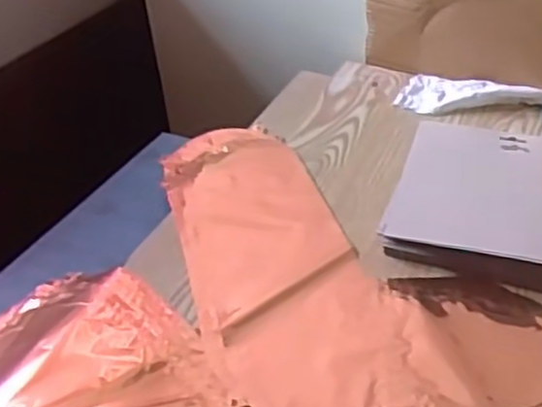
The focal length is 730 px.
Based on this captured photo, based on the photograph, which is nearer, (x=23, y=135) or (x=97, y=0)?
(x=23, y=135)

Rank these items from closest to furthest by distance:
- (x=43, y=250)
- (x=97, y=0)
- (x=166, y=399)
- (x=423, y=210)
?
(x=166, y=399)
(x=423, y=210)
(x=43, y=250)
(x=97, y=0)

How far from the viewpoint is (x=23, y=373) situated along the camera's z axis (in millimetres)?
609

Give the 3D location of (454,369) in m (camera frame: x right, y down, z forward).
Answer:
(0.138, 0.124, 0.547)

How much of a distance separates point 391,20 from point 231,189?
0.988 ft

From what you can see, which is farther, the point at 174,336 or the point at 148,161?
the point at 148,161

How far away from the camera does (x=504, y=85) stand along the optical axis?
0.817m

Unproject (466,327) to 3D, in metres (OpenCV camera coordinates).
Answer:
(0.156, 0.098, 0.575)

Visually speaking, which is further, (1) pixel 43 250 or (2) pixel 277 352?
(1) pixel 43 250

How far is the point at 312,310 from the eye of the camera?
0.614m

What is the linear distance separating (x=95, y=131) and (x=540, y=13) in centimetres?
73.2

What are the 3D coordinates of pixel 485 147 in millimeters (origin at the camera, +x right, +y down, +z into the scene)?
(214, -56, 705)

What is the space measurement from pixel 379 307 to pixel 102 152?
2.414 feet

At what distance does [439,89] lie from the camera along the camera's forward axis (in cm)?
84.9

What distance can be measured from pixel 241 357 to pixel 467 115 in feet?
1.340

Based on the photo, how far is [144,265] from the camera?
680 mm

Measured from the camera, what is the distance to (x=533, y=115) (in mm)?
808

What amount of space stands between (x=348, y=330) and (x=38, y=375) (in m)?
0.242

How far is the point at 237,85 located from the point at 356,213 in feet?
1.957

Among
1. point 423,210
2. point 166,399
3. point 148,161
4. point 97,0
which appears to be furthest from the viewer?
point 97,0

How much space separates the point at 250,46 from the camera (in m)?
1.232

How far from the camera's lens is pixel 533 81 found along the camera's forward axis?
0.819 meters

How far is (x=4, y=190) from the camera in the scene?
1.095m
